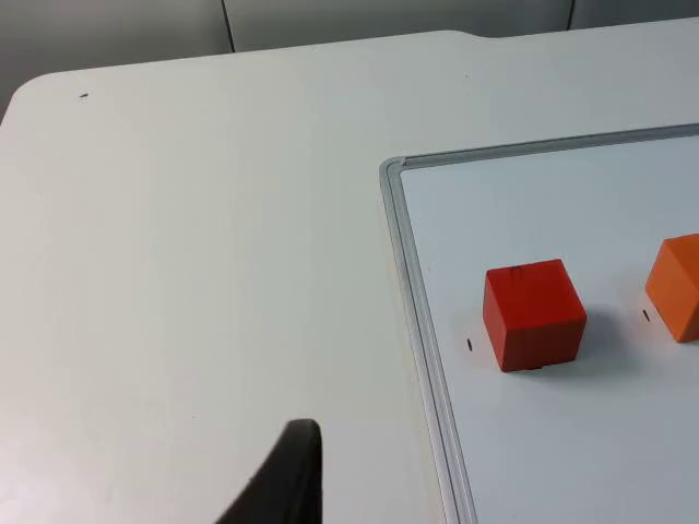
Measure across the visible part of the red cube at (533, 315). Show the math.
Actual span ≈ 6.9 cm
Opposite edges: (526, 264), (542, 367)
Span in pixels = √((542 - 526)² + (367 - 264)²) = 104 px
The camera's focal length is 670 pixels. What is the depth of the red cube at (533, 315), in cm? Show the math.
Distance from the camera = focal length · actual span / span in pixels = 670 · 6.9 / 104 = 44.5 cm
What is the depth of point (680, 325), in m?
0.446
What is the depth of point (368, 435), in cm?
42.6
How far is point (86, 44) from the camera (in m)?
0.779
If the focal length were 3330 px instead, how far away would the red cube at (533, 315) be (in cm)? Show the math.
Distance from the camera = focal length · actual span / span in pixels = 3330 · 6.9 / 104 = 220.9 cm
